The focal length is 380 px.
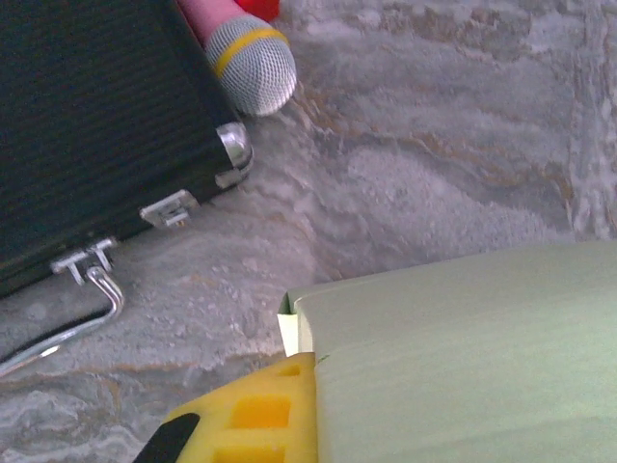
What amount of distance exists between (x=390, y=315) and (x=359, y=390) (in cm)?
2.4

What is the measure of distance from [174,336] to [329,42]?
22.3 cm

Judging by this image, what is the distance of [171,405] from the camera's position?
219 mm

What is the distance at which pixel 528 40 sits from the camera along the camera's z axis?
0.290m

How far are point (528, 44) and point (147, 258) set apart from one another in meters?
0.319

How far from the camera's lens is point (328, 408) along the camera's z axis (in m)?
0.064

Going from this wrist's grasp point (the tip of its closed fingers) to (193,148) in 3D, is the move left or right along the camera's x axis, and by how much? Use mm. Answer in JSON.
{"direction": "left", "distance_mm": 58}

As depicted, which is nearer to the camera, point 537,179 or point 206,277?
point 206,277

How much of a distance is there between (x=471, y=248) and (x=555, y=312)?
184mm

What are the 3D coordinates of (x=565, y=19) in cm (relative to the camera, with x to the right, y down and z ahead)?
(20.0, -16.9, 29.7)

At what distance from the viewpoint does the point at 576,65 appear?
0.292m

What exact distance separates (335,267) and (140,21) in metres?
0.173

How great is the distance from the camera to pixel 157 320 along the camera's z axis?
22.6cm

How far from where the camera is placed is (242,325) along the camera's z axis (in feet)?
0.758

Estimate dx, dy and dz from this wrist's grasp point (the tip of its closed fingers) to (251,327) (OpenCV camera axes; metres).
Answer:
(-0.039, 0.023, 0.139)

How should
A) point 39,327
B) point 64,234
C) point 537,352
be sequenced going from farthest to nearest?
point 39,327 → point 64,234 → point 537,352

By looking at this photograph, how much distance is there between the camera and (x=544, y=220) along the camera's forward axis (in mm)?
267

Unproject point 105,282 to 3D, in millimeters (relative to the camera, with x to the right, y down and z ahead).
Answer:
(-112, 27, 202)

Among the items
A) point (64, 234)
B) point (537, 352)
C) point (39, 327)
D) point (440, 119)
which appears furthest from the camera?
point (440, 119)

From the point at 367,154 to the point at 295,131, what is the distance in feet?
0.169

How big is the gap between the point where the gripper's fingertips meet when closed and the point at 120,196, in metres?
0.132

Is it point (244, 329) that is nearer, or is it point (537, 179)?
point (244, 329)

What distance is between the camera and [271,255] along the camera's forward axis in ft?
0.788

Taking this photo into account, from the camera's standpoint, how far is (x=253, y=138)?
0.823ft

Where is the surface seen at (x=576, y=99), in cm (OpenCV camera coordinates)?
(20.1, -10.1, 28.6)

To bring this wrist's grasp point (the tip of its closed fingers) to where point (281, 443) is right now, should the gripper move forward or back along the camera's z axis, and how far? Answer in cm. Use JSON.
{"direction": "back", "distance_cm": 3.6}

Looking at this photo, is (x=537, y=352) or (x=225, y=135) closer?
(x=537, y=352)
